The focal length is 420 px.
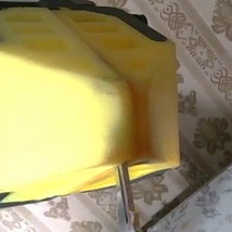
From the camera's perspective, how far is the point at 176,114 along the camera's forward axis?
3.96 inches

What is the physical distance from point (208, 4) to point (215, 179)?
0.891 feet

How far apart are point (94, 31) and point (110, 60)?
0.024m

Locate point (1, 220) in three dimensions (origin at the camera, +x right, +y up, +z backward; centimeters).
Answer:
(-19.4, -17.7, -73.1)

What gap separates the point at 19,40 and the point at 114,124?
0.106 feet

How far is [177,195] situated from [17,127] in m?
0.685

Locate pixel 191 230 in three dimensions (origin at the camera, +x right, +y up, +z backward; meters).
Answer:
(0.107, -0.161, -0.599)

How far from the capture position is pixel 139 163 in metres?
0.087

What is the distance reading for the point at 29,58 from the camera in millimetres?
87

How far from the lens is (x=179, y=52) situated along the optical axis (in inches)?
26.48

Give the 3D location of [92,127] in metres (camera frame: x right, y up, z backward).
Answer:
(-0.004, -0.002, -0.082)

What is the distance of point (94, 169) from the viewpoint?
0.276ft

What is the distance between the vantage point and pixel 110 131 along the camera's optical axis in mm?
81

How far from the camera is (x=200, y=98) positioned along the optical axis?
0.699 meters

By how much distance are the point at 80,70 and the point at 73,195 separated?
0.664m

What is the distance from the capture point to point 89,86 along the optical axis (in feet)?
0.266

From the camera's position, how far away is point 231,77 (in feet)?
2.276
